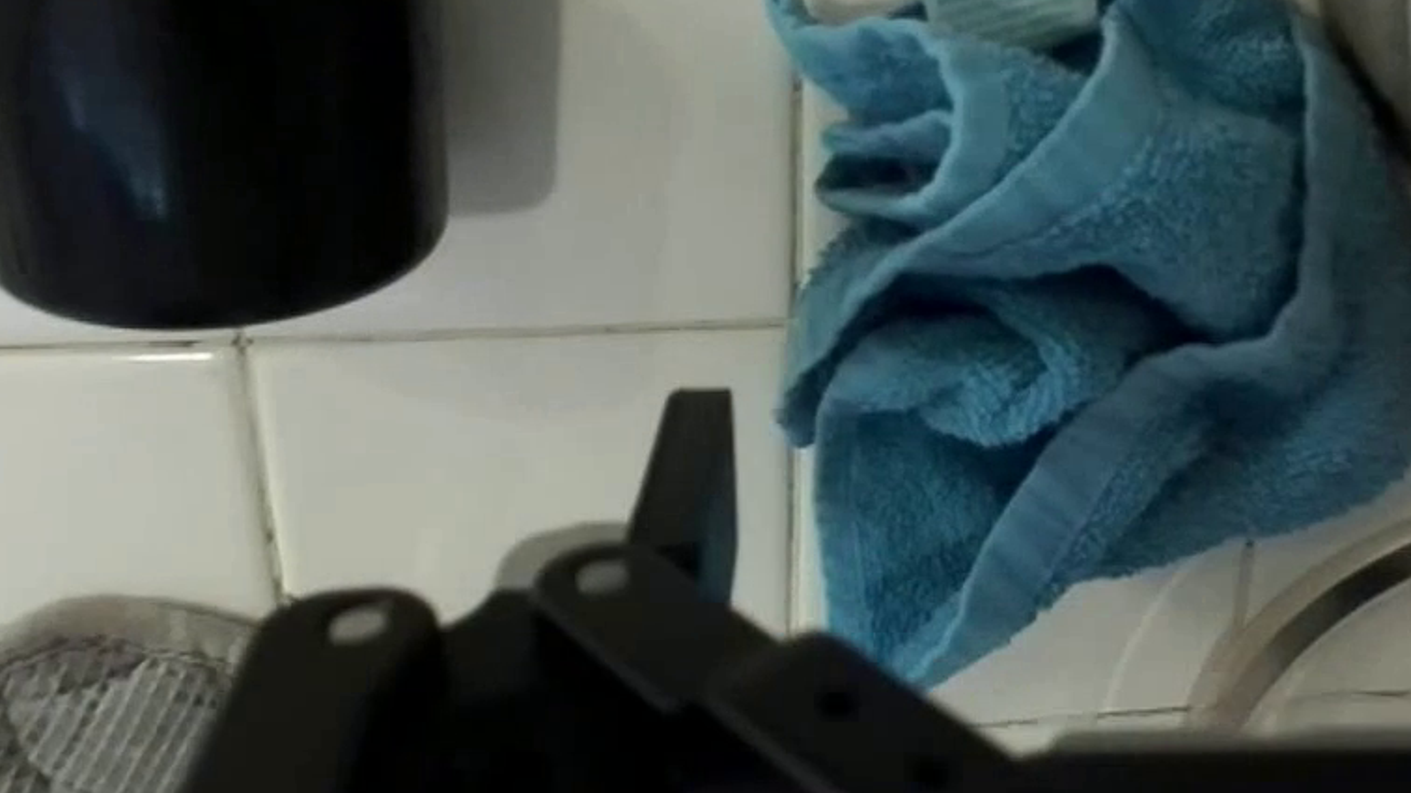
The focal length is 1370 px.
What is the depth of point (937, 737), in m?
0.089
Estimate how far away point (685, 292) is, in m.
0.284
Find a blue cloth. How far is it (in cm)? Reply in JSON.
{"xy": [1130, 340], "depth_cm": 25.8}
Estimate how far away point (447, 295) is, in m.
0.276
